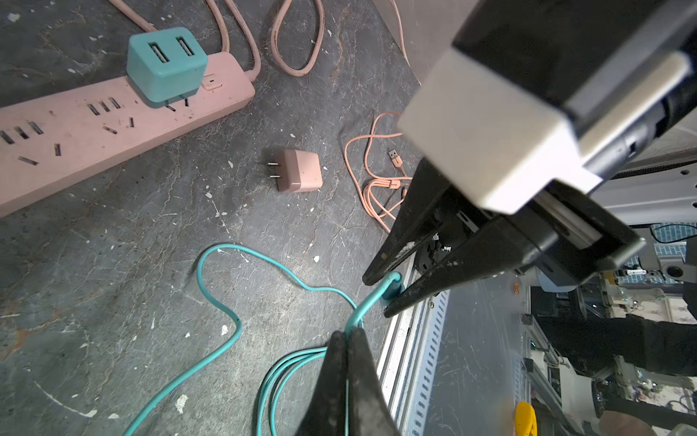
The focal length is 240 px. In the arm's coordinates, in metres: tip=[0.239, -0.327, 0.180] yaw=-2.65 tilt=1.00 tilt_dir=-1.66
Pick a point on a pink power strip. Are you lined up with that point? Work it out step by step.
Pink power strip: pixel (69, 133)
Spot straight below the gripper: (227, 317)
Gap right in the picture: about -0.117 m
Gap up in the picture: about 0.109 m
Picture right, in the arm's axes = (cos(yaw), sin(yaw)) = (cos(-2.65), sin(-2.65)) = (-0.882, -0.472)
Picture up, in the arm's axes = (-sin(yaw), cos(yaw)) = (0.472, -0.882)
Move = gap right * picture right + gap up * picture up = -0.117 * (-0.882, -0.472) + 0.109 * (0.472, -0.882) = (0.155, -0.041) m
Goal = tip + move = (0.239, -0.327) + (0.155, -0.041) = (0.394, -0.368) m
Length of the move = sqrt(0.155^2 + (-0.041)^2) = 0.160 m
Lined up (within 0.02 m)? 0.160 >= 0.02, so no
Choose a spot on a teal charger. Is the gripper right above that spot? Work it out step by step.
Teal charger: pixel (168, 59)
Spot straight below the gripper: (227, 317)
Gap right in the picture: about -0.078 m
Gap up in the picture: about 0.154 m
Picture right, in the arm's axes = (cos(yaw), sin(yaw)) = (cos(-2.65), sin(-2.65)) = (-0.882, -0.472)
Picture up, in the arm's axes = (-sin(yaw), cos(yaw)) = (0.472, -0.882)
Move = gap right * picture right + gap up * picture up = -0.078 * (-0.882, -0.472) + 0.154 * (0.472, -0.882) = (0.141, -0.099) m
Goal = tip + move = (0.239, -0.327) + (0.141, -0.099) = (0.380, -0.426) m
Length of the move = sqrt(0.141^2 + (-0.099)^2) = 0.172 m
Lined up (within 0.02 m)? 0.172 >= 0.02, so no
